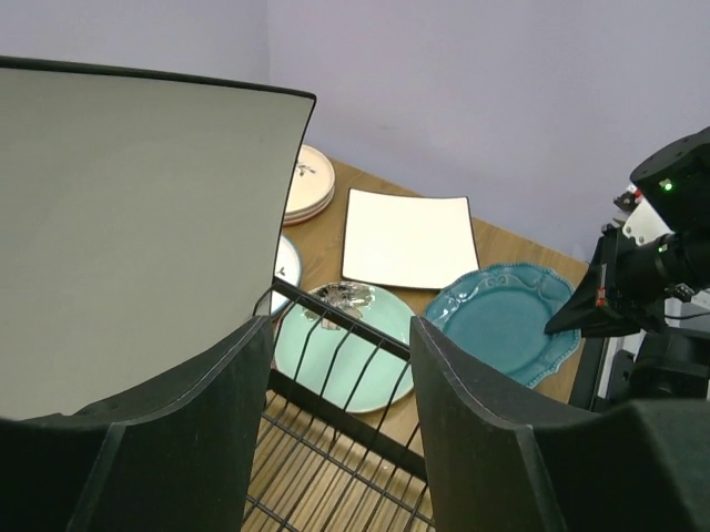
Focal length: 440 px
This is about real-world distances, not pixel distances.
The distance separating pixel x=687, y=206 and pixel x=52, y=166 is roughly 42.0 centimetres.
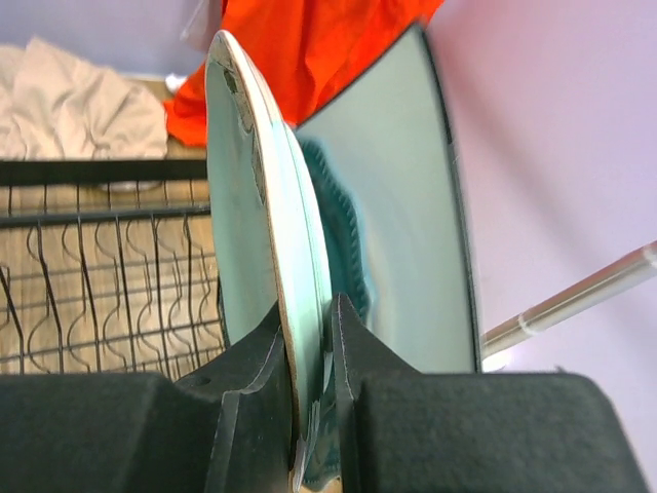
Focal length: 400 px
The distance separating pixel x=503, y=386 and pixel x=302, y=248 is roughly 8.4 centimetres.
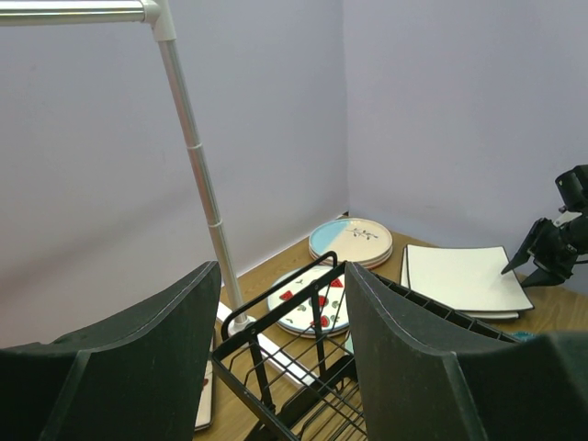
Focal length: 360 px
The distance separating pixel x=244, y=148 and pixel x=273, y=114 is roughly 10.8 centimetres.
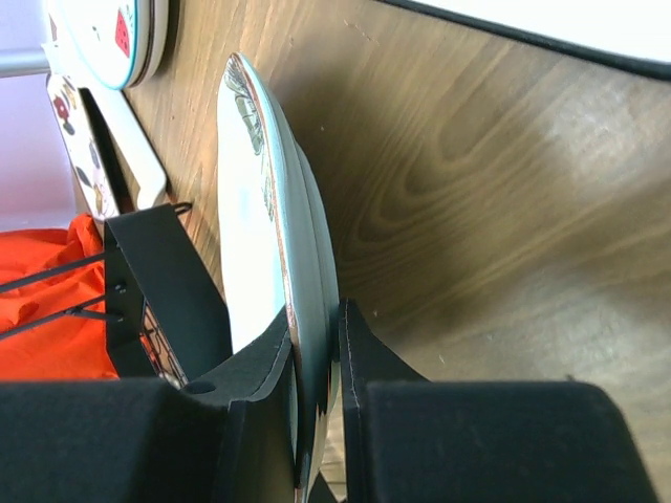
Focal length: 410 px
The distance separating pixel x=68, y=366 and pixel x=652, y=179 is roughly 80.4 centimetres.
